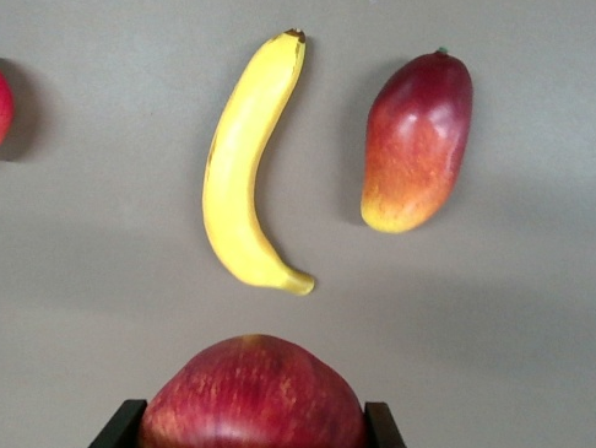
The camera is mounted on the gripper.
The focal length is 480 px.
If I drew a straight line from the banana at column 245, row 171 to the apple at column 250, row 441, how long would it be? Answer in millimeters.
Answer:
Around 235 millimeters.
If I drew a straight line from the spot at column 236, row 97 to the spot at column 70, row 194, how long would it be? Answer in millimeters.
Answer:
Around 169 millimeters.
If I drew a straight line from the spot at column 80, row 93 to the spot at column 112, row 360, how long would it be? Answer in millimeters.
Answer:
Around 229 millimeters.
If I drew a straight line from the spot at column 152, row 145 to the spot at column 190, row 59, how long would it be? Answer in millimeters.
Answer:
Around 72 millimeters.
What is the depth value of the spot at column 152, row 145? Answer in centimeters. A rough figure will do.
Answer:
It's about 38 centimeters away.
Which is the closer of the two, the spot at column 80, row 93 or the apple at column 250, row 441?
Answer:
The apple at column 250, row 441 is the nearer one.
